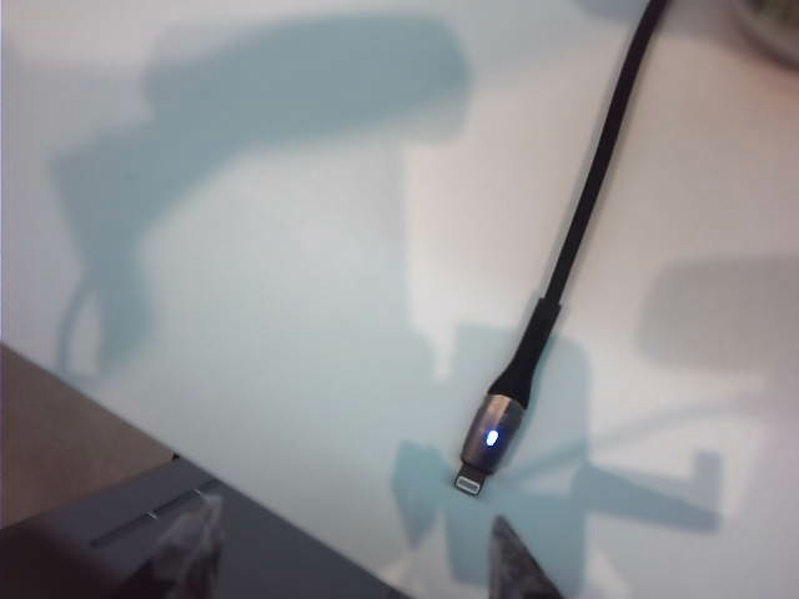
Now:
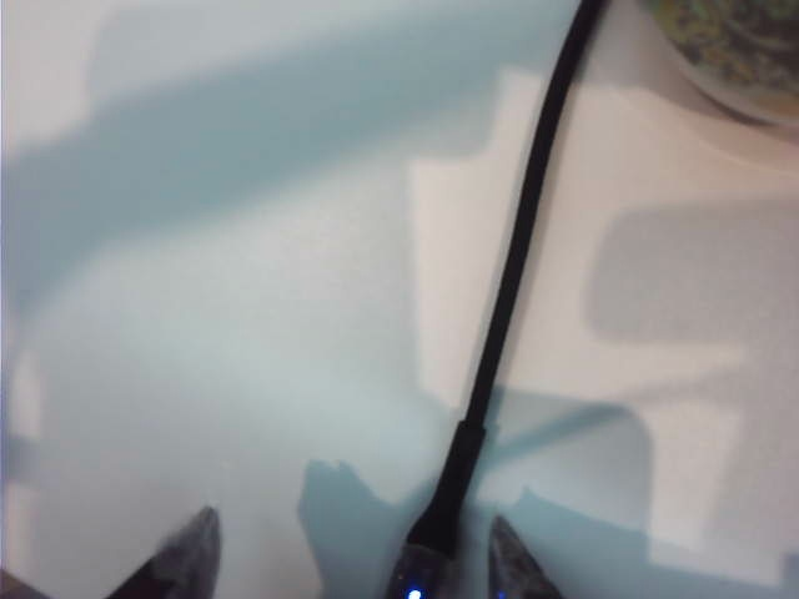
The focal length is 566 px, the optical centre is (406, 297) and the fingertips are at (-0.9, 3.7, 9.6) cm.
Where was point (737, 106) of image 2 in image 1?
[791, 49]
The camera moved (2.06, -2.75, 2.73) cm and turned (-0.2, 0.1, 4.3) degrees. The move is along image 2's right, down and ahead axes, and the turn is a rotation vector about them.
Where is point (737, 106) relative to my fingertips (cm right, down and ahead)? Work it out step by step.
Same point in image 1: (791, 49)
Lens distortion: small
With the camera's turn undone = (791, 49) rotated by (0.2, -0.1, -4.3) degrees = (770, 19)
Parallax in y = 19 - 106 = -87 px
Pixels from centre = 19 - 297 = -278 px
Depth = (focal length * move down - pixels from centre * move ahead) / parallax = (566 * (-2.75) - (-278) * 2.73) / (-87) = (-1556.5 - (-758.94)) / (-87) = -797.56 / (-87) = 9.2 cm
Right of the camera = (x - centre x) * depth / focal length = (737 - 406) * 9.2 / 566 = 5.4 cm
Down from the camera = (y - centre y) * depth / focal length = (106 - 297) * 9.2 / 566 = -3.1 cm
Offset = (right, down, depth) - fingertips = (5.4, -3.1, 9.2) - (-0.9, 3.7, 9.6) = (6.3, -6.8, -0.4) cm
Between the fingers? no
